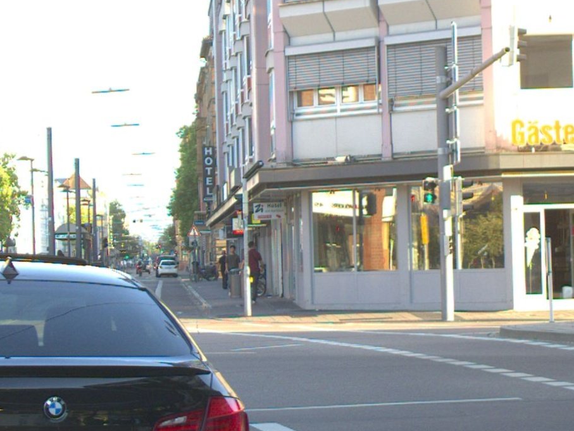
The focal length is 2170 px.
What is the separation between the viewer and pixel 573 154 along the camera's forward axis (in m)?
51.5

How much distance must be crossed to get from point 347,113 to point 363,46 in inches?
72.1

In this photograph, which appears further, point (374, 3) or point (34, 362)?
point (374, 3)

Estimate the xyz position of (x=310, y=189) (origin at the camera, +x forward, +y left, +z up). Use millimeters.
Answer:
(60685, -652, 723)

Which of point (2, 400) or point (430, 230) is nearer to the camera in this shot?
point (2, 400)

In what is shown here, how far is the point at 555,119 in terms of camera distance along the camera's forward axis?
170ft

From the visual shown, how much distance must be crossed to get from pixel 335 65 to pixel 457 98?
6.80 m

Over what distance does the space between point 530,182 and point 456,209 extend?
3.64 metres

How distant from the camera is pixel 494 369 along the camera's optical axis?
2386cm

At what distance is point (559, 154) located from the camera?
51.5m

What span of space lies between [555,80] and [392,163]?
1125cm

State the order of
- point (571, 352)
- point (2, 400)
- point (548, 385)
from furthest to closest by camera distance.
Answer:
point (571, 352) > point (548, 385) > point (2, 400)

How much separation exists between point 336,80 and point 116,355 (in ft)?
158

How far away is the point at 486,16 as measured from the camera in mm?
52731

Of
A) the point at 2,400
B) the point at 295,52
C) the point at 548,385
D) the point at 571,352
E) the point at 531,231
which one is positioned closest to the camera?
the point at 2,400

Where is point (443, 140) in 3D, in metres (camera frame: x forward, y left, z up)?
(53.62, -3.84, 1.82)

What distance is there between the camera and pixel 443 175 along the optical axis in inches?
2097

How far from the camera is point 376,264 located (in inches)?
2200

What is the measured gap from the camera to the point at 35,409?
7.62 meters

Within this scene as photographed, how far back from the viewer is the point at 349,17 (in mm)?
55354

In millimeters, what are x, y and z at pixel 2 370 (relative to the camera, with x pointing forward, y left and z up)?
(7600, 1000, -543)

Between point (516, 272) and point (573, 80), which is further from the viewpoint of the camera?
point (573, 80)

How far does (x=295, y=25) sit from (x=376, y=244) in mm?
6020
